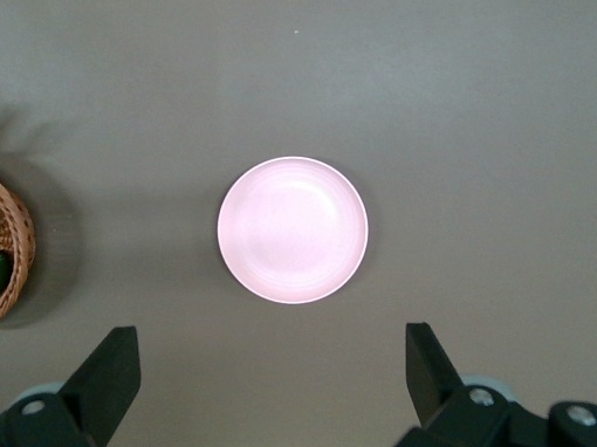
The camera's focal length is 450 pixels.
remaining end effector advance to the pale pink plate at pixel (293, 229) ... 0.438 m.
